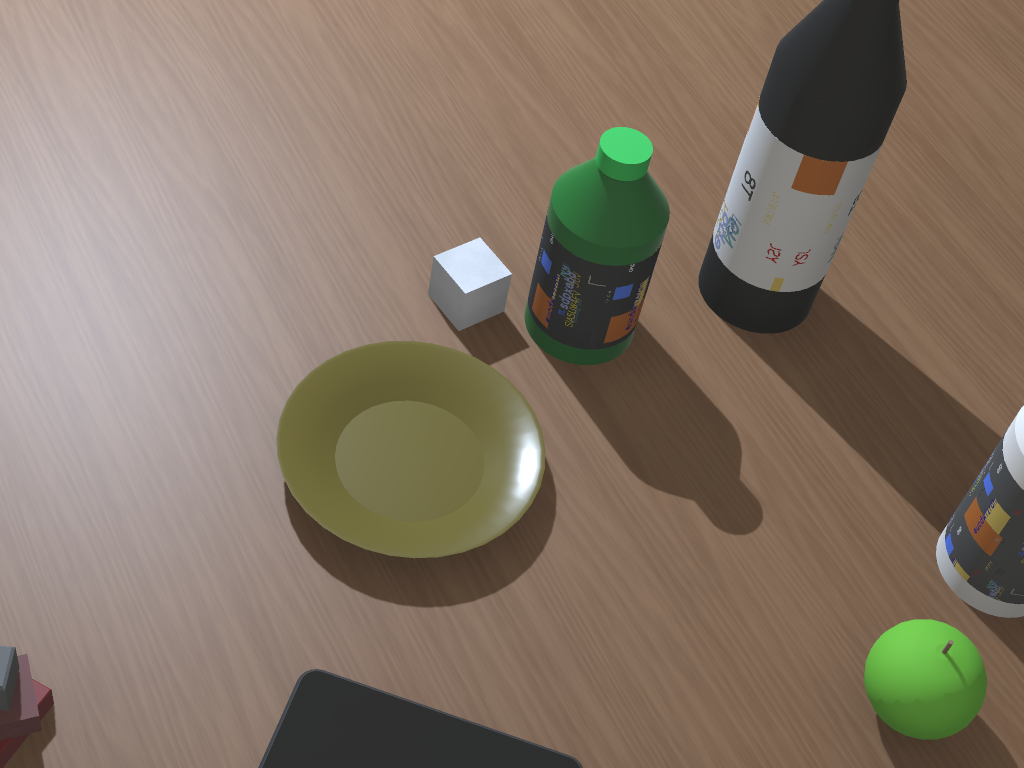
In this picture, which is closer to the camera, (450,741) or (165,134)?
(450,741)

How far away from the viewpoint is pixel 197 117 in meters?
1.060

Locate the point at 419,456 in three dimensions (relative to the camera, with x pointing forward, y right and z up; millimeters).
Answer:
(905, -53, -41)

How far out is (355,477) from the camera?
0.890 m

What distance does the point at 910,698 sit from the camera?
31.65 inches

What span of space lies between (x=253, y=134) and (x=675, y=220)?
0.946 feet

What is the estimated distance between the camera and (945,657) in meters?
0.807

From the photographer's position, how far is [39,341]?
92.3 centimetres

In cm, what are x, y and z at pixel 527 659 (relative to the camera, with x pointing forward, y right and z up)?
(83.7, 0.8, -14.6)

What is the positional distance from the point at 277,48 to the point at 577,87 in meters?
0.215

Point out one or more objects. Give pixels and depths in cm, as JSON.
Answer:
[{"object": "block", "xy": [469, 283], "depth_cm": 95.3}, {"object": "bottle", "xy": [597, 252], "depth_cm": 89.5}]

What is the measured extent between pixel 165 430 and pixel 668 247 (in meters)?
0.355

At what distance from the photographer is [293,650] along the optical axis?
821 millimetres

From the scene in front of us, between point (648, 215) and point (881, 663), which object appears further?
point (648, 215)

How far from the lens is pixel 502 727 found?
0.810m

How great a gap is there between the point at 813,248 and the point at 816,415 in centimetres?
10.3

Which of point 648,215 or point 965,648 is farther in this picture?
point 648,215

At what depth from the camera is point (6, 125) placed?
1030 millimetres
